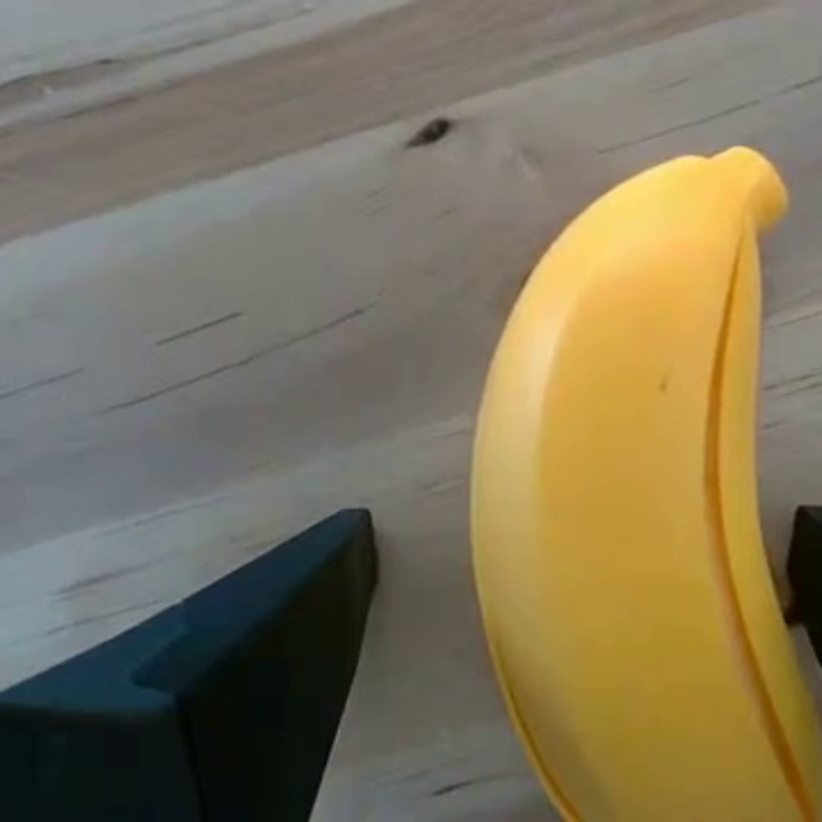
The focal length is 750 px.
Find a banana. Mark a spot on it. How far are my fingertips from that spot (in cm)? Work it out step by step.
Where the fingertips would meet: pixel (585, 541), depth ≈ 10.9 cm
Banana: pixel (654, 688), depth ≈ 8.5 cm
Ahead = object depth − fingertip depth = 8.5 − 10.9 = -2.4 cm
Right of the fingertips ≈ 0.6 cm
Down from the fingertips ≈ 1.3 cm
Total distance = √(ahead² + right² + down²) = √((-2.4)² + 0.6² + 1.3²) = 2.8 cm
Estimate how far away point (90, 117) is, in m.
0.112
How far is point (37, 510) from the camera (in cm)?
11.2
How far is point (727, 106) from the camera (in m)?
0.112
